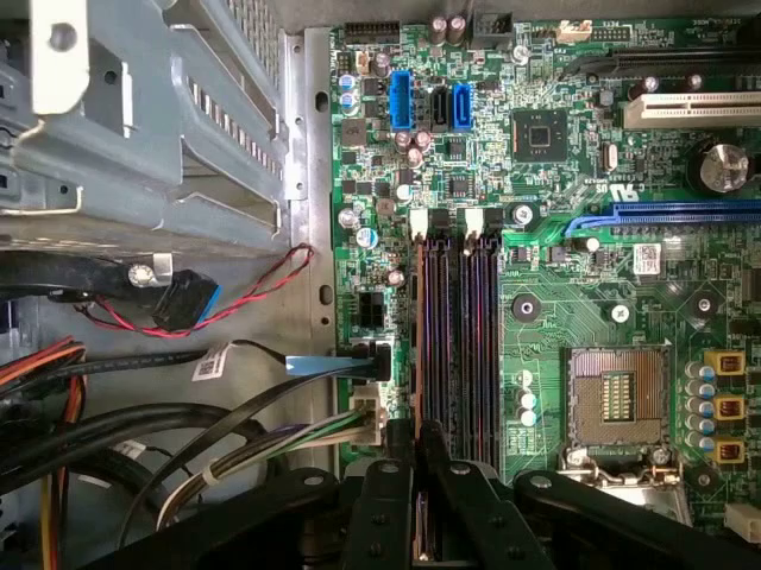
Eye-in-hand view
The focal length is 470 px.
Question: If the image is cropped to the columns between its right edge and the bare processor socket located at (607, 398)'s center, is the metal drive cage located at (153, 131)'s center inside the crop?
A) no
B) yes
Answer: A

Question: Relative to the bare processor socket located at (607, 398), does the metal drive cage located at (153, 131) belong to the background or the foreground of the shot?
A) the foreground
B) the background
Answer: A

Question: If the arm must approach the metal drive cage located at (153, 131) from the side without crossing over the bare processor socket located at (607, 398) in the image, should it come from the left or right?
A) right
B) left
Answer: B

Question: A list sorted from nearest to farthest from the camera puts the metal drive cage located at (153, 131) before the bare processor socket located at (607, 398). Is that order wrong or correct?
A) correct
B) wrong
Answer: A

